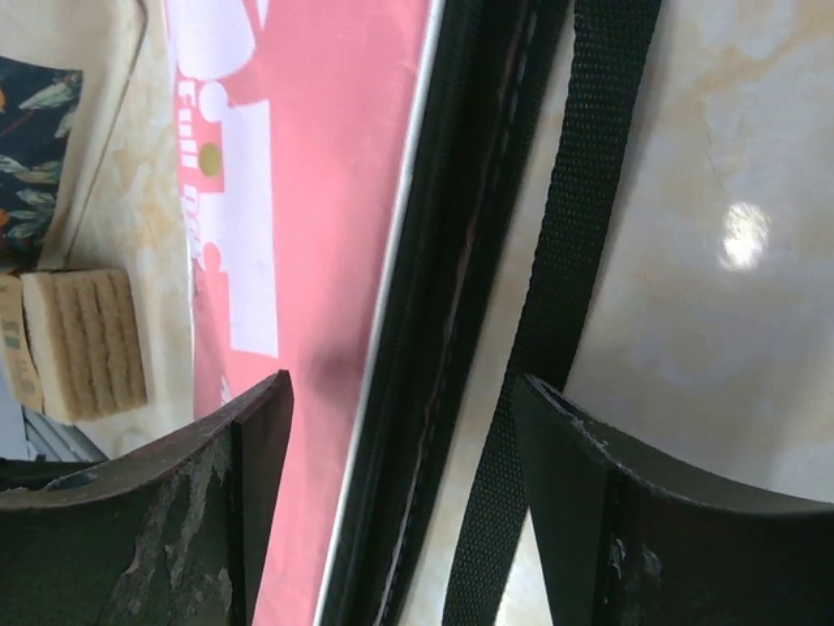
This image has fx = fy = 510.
Query: Approach-axis distance from fingertips to the strap @ column 615, row 29, please.
Result: approximately 47 mm
Query: What's the lateral misalignment of the strap @ column 615, row 29 relative to the jaws?
Result: 50 mm to the right
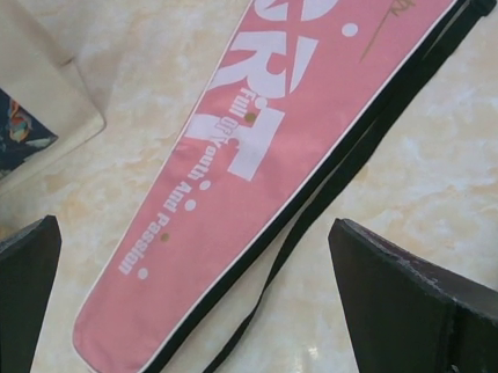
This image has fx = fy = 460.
Query: Approach-axis distance from fingertips to the strap @ column 477, row 7, please.
Result: approximately 333 mm
Query: What's the lateral misalignment of the strap @ column 477, row 7 relative to the jaws?
Result: 278 mm to the right
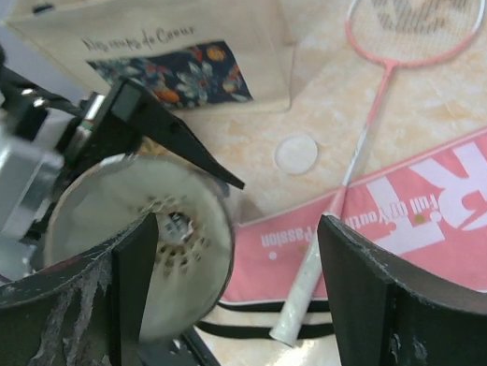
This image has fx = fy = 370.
Query: Approach-axis distance from fingertips to the small white disc @ column 295, row 155, please.
Result: approximately 289 mm
Query: What's the lateral misalignment of the small white disc @ column 295, row 155 relative to the jaws?
Result: 78 mm to the right
